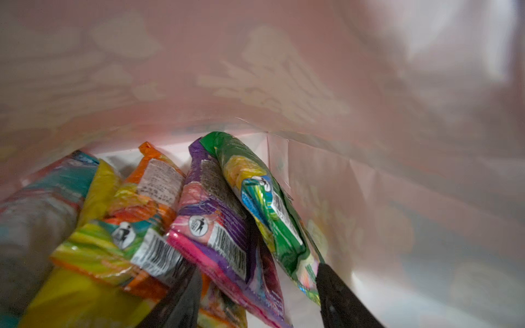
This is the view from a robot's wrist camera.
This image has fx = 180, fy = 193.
(1) If a card slides sideways across the lens and the orange packet at <153, 182> is still visible after the green packet at <261, 193> is hidden, which side did the card come from, left or right?
Solution: Right
(2) To centre the orange packet at <153, 182> by extending the frame, which side should I extend, right or left?
Solution: Left
(3) A gripper sweeps horizontally across the image from the left edge to the right edge. Which does it pass first, the teal packet at <71, 182> or the purple packet at <216, 216>?
Solution: The teal packet
(4) Which way, left or right in the camera's view, would the purple packet at <216, 216> move if kicked on the side turned toward the teal packet at <71, 182>?
Solution: Right
(5) After trading the spots of the green packet at <261, 193> and the yellow packet at <96, 193>, which way would the yellow packet at <96, 193> have moved in the picture, left or right?
Solution: Right
